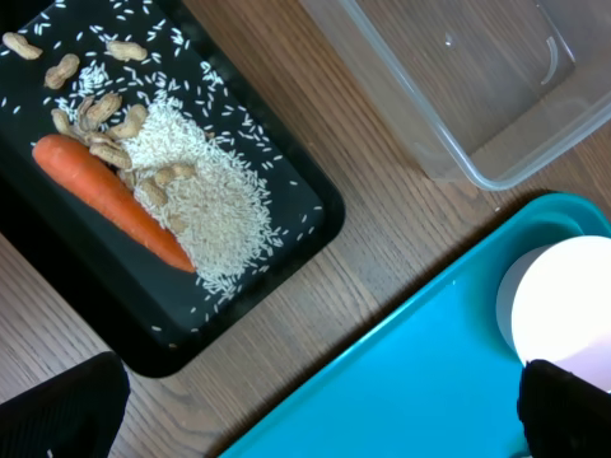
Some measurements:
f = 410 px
The distance between the lens and the spot at (486,244) is 0.32 m.
As the crow flies, the spot at (486,244) to the black tray at (108,286) is 0.29 m.
The camera's distance to the black tray at (108,286) comes out to 0.32 m.
The spot at (3,330) lies at roughly 0.32 m from the camera.
The spot at (527,24) lies at roughly 0.32 m from the camera.
